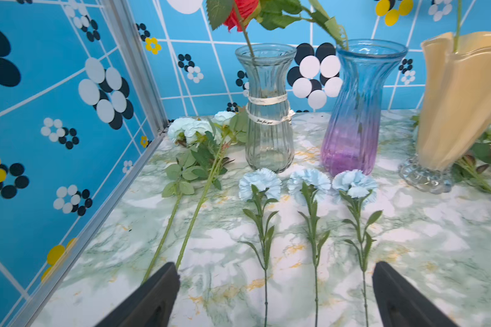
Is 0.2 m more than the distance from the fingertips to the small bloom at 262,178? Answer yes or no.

no

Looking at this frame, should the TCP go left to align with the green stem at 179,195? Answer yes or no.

yes

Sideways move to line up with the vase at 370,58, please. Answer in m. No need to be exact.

right by 0.13 m

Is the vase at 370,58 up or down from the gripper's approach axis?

up

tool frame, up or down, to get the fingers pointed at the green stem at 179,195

down

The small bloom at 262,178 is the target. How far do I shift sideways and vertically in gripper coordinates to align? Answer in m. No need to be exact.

left by 0.02 m and down by 0.11 m

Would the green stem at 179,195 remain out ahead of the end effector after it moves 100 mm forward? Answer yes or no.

yes

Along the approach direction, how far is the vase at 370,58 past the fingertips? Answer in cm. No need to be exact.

approximately 25 cm

